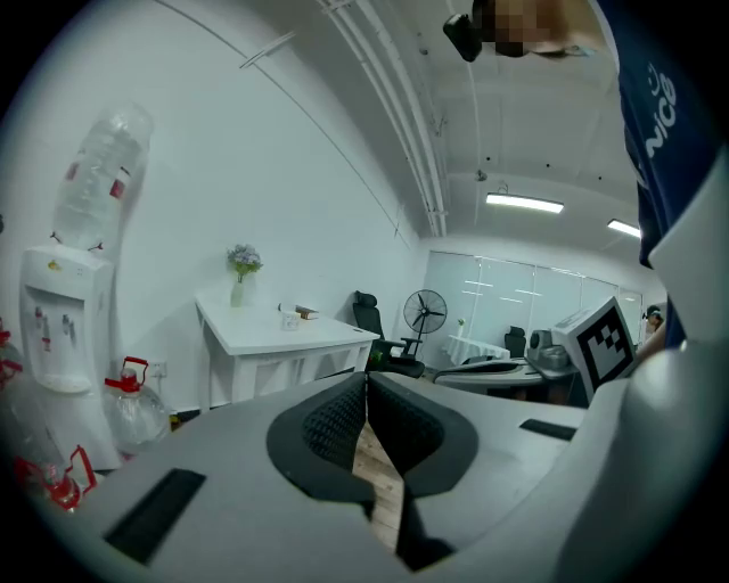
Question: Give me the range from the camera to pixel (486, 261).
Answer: 3.192 m

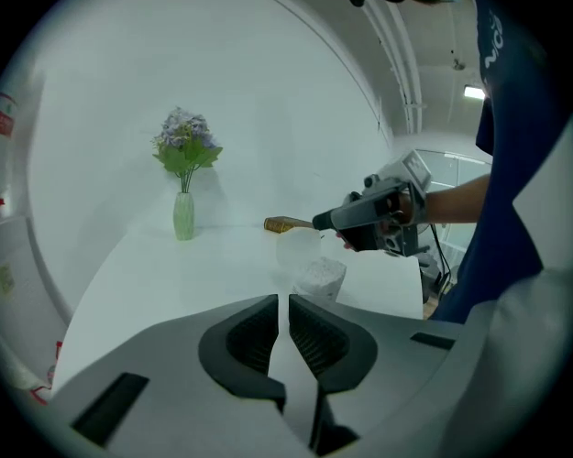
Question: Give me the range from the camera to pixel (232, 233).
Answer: 0.468 m

